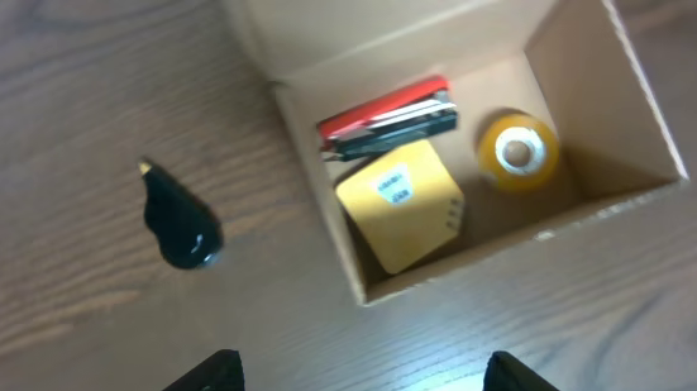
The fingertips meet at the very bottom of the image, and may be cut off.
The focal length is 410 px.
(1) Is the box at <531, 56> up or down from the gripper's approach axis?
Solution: up
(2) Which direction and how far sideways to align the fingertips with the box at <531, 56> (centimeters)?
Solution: right 13.4 cm
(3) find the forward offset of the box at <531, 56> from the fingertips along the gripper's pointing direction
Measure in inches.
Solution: 10.8 in
